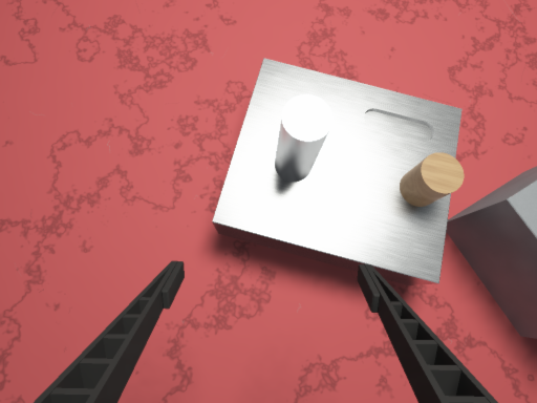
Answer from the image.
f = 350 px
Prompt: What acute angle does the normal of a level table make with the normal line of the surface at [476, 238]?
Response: 90°.

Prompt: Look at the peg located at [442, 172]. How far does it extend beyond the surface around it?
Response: 1.3 inches.

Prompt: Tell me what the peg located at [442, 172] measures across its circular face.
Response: 1.0 inches.

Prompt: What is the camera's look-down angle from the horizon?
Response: 75°.

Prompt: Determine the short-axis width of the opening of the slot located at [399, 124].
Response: 0.6 inches.

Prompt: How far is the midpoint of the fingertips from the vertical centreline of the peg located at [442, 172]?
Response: 4.8 inches.

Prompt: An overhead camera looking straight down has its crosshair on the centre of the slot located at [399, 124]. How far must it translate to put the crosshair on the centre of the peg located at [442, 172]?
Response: 1.9 inches.

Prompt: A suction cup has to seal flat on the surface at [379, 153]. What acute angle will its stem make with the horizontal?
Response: 90°.

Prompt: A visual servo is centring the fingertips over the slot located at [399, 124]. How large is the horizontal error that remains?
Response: 5.8 inches.

